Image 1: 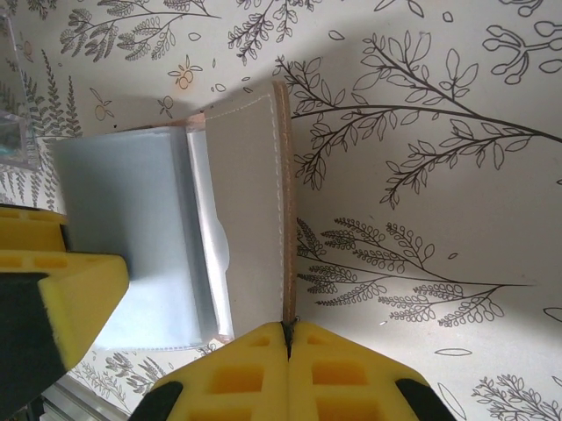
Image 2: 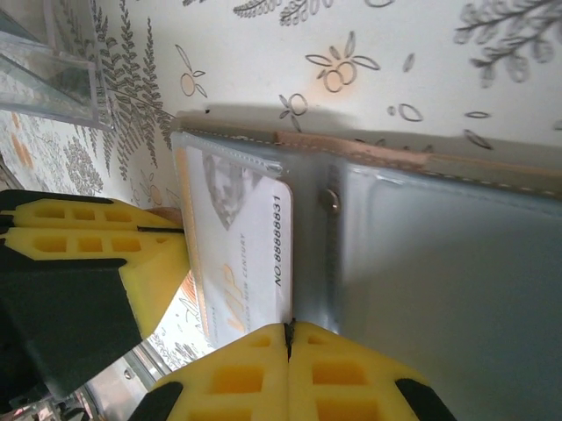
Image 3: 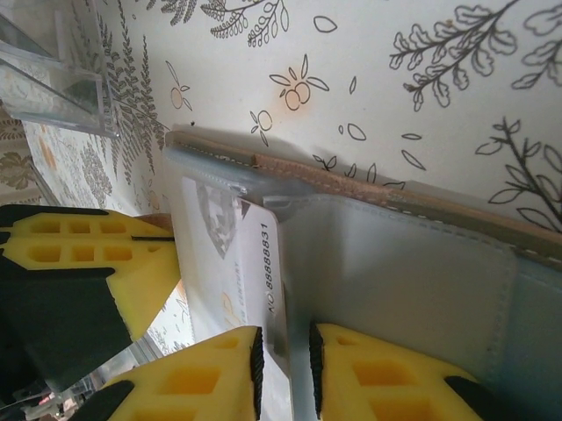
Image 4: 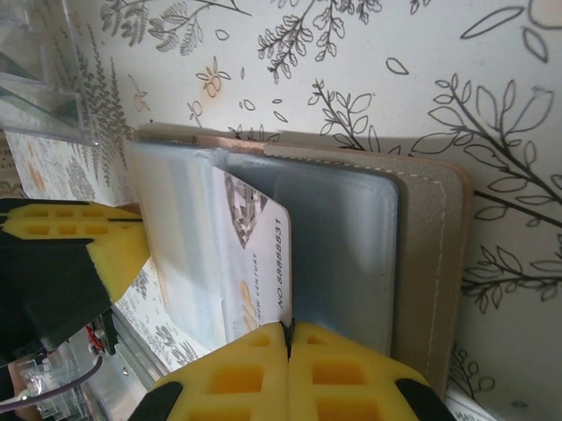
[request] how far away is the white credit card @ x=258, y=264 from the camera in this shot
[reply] Close to 4.2 in.
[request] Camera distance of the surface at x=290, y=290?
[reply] Estimated at 3.8 in.
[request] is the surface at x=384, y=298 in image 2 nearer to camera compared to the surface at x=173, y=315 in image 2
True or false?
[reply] true
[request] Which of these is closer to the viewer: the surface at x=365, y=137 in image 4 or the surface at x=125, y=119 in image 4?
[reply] the surface at x=365, y=137 in image 4
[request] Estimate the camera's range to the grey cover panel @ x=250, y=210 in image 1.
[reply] 4.8 in, roughly.
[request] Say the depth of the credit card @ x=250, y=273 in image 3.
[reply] Around 3.7 in.
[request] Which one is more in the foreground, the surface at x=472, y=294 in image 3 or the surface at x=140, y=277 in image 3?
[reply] The surface at x=472, y=294 in image 3 sits closer.
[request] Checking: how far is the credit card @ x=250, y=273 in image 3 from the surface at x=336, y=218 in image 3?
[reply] Roughly 1.2 in.
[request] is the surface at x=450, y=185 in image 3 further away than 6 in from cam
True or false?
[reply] false
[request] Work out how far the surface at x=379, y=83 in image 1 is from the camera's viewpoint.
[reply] Somewhere near 4.1 in.
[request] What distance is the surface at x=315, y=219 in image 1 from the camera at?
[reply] I'd estimate 5.0 in.
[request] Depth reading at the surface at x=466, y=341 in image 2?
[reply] It's roughly 3.0 in from the lens.
